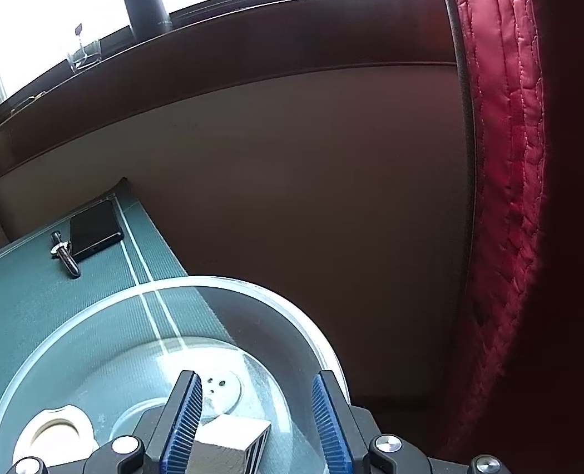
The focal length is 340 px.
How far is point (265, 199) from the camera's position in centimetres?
56.1

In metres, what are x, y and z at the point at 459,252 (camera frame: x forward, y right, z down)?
(0.549, 0.293, 0.017)

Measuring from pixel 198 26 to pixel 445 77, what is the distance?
356 mm

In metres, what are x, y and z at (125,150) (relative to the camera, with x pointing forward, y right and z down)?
(0.545, -0.289, -0.163)

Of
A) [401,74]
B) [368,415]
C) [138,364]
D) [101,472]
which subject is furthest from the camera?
[401,74]

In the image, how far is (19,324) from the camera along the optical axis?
0.278m

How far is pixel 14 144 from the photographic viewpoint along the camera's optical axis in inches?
21.51

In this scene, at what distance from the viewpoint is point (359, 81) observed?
1.468 ft

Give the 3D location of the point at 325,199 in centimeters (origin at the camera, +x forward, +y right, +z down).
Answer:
(54.7, 5.3, -6.0)

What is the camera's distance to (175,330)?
241mm

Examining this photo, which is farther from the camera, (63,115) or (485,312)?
(63,115)

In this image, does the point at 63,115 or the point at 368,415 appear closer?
the point at 368,415

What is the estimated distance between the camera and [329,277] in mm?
620

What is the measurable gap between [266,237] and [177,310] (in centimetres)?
34.9

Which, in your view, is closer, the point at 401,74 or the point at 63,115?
the point at 401,74

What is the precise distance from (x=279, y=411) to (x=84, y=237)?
0.373m

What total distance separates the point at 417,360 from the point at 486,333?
375 millimetres

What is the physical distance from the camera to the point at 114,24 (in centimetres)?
51.0

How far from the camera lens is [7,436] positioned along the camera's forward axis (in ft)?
0.439

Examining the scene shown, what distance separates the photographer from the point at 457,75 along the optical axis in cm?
41.6

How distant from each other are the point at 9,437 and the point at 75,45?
2.188 feet

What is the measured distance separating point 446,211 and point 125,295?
481mm

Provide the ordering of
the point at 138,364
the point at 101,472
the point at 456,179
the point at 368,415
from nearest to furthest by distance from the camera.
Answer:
the point at 101,472, the point at 368,415, the point at 138,364, the point at 456,179
